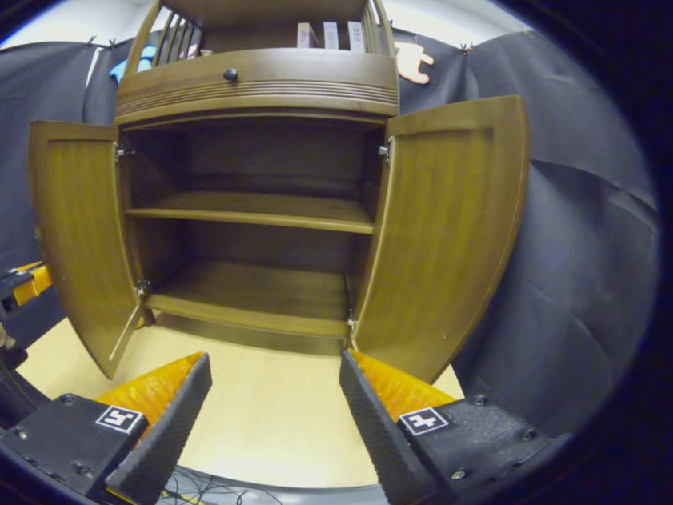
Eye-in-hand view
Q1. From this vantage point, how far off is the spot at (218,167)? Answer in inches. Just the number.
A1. 27.6

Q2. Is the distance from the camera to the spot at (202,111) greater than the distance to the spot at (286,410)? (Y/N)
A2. N

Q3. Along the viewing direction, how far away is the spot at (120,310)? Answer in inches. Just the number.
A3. 14.5

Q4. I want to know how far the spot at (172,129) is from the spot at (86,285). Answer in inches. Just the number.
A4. 18.1

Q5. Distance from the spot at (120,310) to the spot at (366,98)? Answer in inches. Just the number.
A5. 26.0

